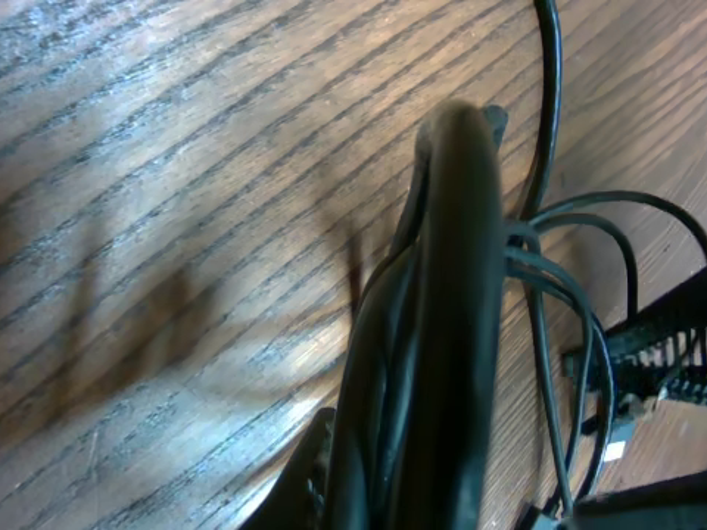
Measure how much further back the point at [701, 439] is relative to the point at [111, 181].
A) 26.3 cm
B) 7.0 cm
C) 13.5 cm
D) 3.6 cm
A
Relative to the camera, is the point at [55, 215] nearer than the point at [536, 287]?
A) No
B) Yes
B
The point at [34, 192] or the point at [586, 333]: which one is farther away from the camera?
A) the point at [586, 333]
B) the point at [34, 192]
A
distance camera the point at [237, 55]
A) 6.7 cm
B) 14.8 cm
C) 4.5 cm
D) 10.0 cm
D
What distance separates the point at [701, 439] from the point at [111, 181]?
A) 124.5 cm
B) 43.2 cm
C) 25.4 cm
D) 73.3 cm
B
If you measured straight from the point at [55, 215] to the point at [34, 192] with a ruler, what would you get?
0.5 cm
